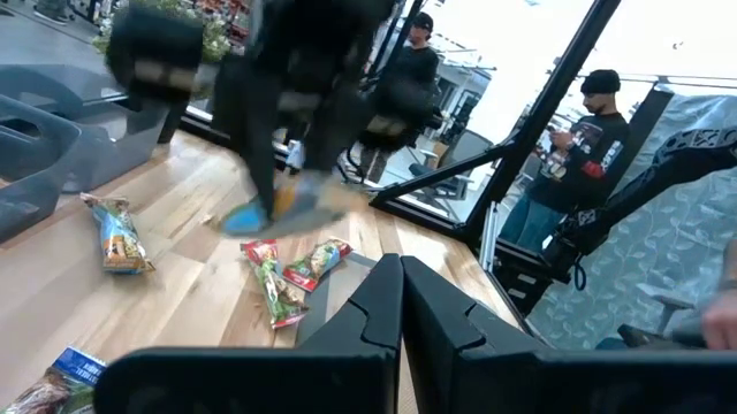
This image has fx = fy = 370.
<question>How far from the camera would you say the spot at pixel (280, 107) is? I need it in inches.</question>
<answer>9.2 in</answer>
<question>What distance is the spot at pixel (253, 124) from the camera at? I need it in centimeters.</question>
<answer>20.3 cm</answer>
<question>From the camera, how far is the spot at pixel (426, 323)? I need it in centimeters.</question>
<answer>7.4 cm</answer>
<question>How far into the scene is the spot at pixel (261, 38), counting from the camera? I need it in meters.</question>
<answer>0.213 m</answer>
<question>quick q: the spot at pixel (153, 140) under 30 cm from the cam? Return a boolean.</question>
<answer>False</answer>
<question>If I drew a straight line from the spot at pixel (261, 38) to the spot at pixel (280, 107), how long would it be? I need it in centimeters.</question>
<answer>4.1 cm</answer>
